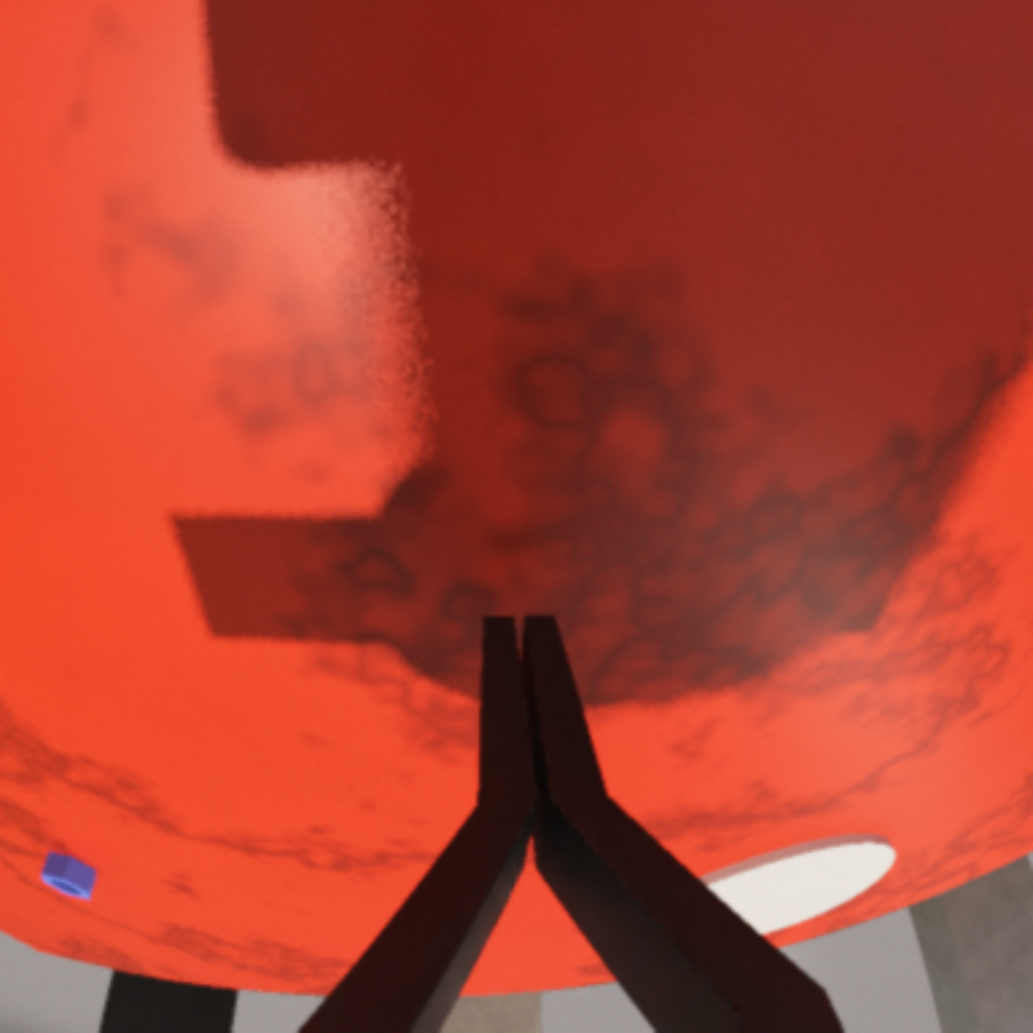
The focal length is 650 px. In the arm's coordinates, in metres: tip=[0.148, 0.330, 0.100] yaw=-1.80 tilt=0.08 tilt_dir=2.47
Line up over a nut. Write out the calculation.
Nut: pixel (68, 872)
Going straight down, the gripper lands at: (512, 611)
Gap right in the picture ≈ -0.148 m
Gap up in the picture ≈ -0.140 m
Picture right, in the arm's axes = (cos(yaw), sin(yaw)) = (cos(-1.80), sin(-1.80)) = (-0.227, -0.974)
Picture up, in the arm's axes = (-sin(yaw), cos(yaw)) = (0.974, -0.227)
Move = gap right × picture right + gap up × picture up = -0.148 × (-0.227, -0.974) + (-0.140) × (0.974, -0.227) = (-0.103, 0.176) m
Goal = tip + move = (0.148, 0.330) + (-0.103, 0.176) = (0.045, 0.506) m
Distance to move = √((-0.103)² + 0.176²) = 0.204 m
Lined up already (within 0.02 m)? 0.204 ≥ 0.02, so no
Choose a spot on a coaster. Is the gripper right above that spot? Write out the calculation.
Coaster: pixel (802, 878)
Going straight down, the gripper lands at: (512, 611)
Gap right in the picture ≈ 0.110 m
Gap up in the picture ≈ -0.132 m
Picture right, in the arm's axes = (cos(yaw), sin(yaw)) = (cos(-1.80), sin(-1.80)) = (-0.227, -0.974)
Picture up, in the arm's axes = (-sin(yaw), cos(yaw)) = (0.974, -0.227)
Move = gap right × picture right + gap up × picture up = 0.110 × (-0.227, -0.974) + (-0.132) × (0.974, -0.227) = (-0.154, -0.077) m
Goal = tip + move = (0.148, 0.330) + (-0.154, -0.077) = (-0.006, 0.253) m
Distance to move = √((-0.154)² + (-0.077)²) = 0.172 m
Lined up (within 0.02 m)? 0.172 ≥ 0.02, so no
